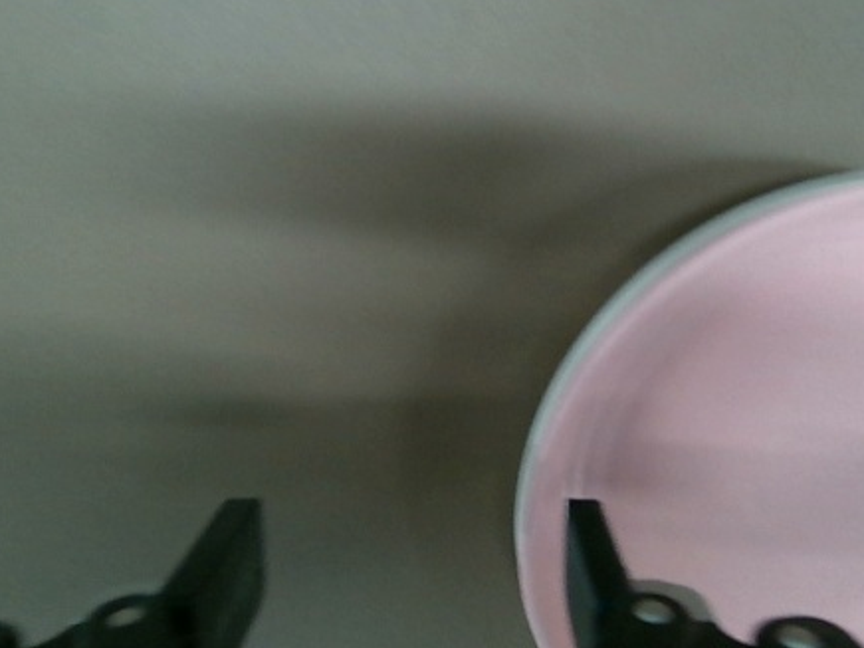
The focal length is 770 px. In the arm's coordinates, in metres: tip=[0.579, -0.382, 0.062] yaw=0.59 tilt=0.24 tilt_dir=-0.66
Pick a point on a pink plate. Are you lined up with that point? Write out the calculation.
Pink plate: pixel (821, 415)
Going straight down, the gripper lands at: (407, 382)
Gap right in the picture ~ 0.127 m
Gap up in the picture ~ -0.015 m
Picture right, in the arm's axes = (cos(yaw), sin(yaw)) = (cos(0.59), sin(0.59)) = (0.831, 0.556)
Picture up, in the arm's axes = (-sin(yaw), cos(yaw)) = (-0.556, 0.831)
Move = gap right * picture right + gap up * picture up = 0.127 * (0.831, 0.556) + (-0.015) * (-0.556, 0.831) = (0.114, 0.058) m
Goal = tip + move = (0.579, -0.382) + (0.114, 0.058) = (0.693, -0.324) m
Distance to move = sqrt(0.114**2 + 0.058**2) = 0.128 m
Lined up (within 0.02 m)? 0.128 >= 0.02, so no
